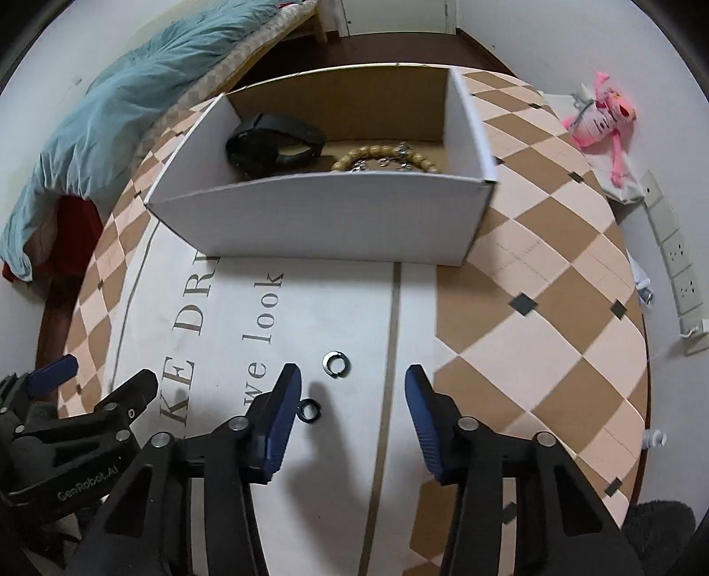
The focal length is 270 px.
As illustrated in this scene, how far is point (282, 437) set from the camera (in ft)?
0.274

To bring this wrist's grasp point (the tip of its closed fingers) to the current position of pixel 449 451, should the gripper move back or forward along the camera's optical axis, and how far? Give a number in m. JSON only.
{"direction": "back", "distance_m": 0.062}

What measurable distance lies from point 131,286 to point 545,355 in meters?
0.324

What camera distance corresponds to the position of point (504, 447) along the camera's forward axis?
66mm

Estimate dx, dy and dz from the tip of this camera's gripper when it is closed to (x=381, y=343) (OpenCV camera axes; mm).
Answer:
(14, -14, 14)

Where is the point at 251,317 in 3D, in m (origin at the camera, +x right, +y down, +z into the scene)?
(-0.062, 0.009, 0.161)

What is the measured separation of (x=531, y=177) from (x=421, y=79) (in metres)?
0.112

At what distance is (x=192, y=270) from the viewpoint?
18.4 cm

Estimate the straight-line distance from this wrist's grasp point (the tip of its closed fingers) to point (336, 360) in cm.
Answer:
1.8

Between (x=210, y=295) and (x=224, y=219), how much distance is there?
0.063 m

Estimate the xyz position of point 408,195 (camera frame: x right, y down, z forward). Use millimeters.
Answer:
(22, -42, 101)

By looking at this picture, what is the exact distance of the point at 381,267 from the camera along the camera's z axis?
158 millimetres

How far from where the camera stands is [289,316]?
157mm

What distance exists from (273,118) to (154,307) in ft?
0.565

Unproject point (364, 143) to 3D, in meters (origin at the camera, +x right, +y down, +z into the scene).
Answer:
(0.010, -0.128, 0.196)

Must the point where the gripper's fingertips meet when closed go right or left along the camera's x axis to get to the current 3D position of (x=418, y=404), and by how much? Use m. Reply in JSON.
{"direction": "right", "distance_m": 0.023}

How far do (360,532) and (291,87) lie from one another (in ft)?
0.956

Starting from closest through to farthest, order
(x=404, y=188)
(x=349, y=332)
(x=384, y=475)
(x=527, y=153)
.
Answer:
(x=404, y=188) → (x=384, y=475) → (x=349, y=332) → (x=527, y=153)

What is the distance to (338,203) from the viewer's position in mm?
112

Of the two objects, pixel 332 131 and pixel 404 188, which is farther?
pixel 332 131

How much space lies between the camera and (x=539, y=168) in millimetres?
167

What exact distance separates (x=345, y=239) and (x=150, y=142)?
50.8 cm

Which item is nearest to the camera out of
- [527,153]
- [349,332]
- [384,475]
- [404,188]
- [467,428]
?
[467,428]

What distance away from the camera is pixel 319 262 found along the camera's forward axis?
6.53 inches

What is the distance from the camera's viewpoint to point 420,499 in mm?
111

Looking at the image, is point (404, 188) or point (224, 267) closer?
point (404, 188)
